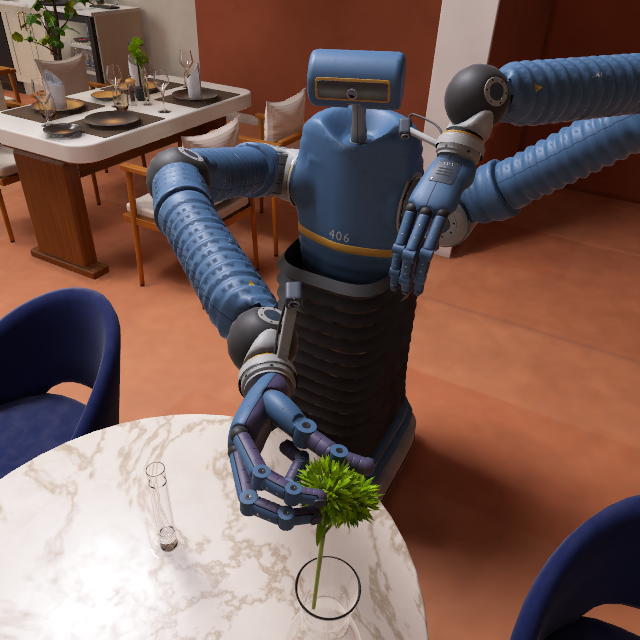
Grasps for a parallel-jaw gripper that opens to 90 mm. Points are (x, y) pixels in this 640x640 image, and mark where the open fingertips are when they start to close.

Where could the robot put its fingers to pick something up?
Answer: [[141, 488], [174, 479]]

